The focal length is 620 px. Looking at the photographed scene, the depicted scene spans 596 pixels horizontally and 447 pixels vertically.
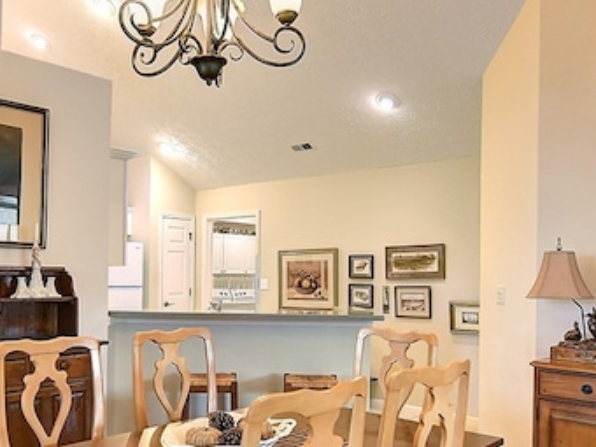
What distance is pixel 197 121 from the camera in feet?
21.0

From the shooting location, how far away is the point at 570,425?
3.19 metres

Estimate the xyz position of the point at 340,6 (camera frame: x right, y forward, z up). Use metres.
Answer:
(0.28, 4.45, 1.49)

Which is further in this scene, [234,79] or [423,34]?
[234,79]

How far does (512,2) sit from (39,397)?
372cm

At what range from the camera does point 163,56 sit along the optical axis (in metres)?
5.51

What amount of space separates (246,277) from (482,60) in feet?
13.5

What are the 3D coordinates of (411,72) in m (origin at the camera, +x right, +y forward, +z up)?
(0.86, 5.00, 1.16)

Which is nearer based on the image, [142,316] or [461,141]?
[142,316]

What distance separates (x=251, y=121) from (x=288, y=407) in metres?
5.14

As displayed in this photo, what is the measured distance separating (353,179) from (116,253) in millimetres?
3110

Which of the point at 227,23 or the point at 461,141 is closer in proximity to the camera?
the point at 227,23

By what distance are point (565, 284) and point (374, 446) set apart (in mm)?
1905

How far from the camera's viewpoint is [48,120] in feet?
12.0

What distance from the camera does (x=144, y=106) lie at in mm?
6343

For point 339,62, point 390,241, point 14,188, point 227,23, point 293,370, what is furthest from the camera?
point 390,241

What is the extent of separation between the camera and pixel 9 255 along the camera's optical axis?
3449mm

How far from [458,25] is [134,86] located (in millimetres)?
3104

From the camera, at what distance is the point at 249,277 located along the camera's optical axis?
7.78m

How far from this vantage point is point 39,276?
11.3ft

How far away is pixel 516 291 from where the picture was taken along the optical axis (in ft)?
13.5

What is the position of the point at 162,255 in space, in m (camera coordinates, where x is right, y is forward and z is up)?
(-1.70, 7.61, -0.40)

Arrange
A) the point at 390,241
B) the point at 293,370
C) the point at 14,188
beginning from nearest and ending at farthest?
the point at 14,188 → the point at 293,370 → the point at 390,241
